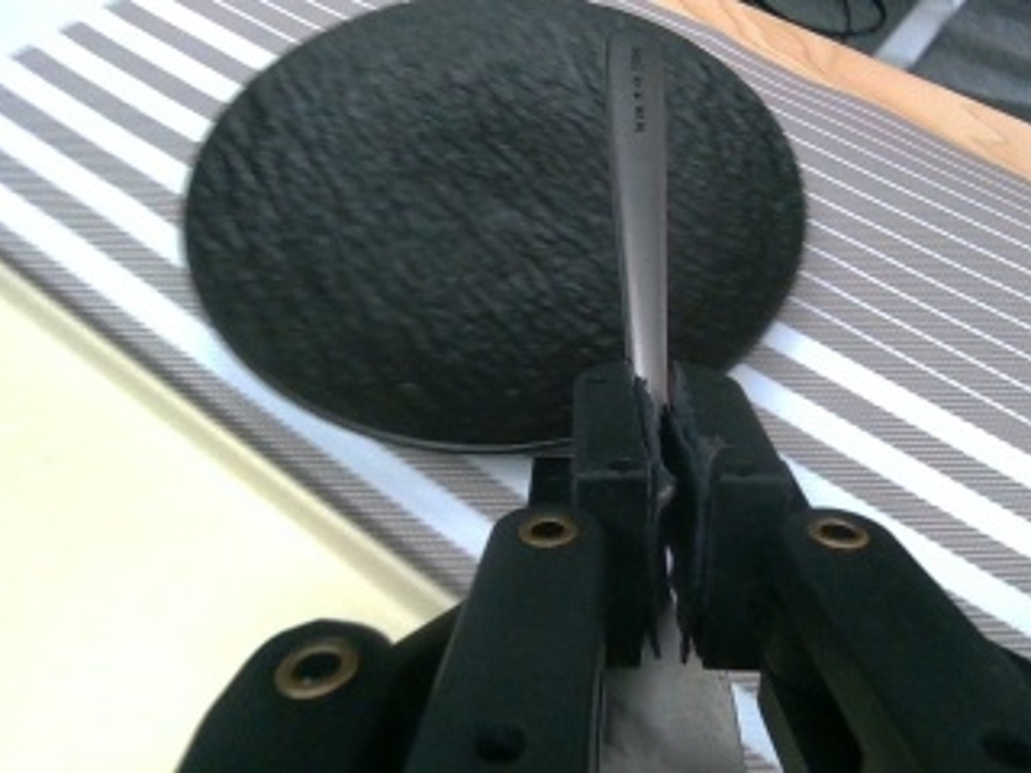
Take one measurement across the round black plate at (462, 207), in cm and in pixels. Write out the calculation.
True size ≈ 20.0 cm
Edge pixels: (185, 225), (803, 225)
Size in the image = 803 - 185 = 618 px
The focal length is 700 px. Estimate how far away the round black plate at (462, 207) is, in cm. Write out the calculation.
Depth = focal length · true size / size in the image = 700 · 20.0 / 618 = 22.7 cm
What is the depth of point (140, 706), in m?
0.17
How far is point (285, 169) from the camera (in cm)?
24.7
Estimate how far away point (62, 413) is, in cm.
20.8
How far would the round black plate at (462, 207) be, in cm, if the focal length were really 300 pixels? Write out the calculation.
Depth = focal length · true size / size in the image = 300 · 20.0 / 618 = 9.7 cm
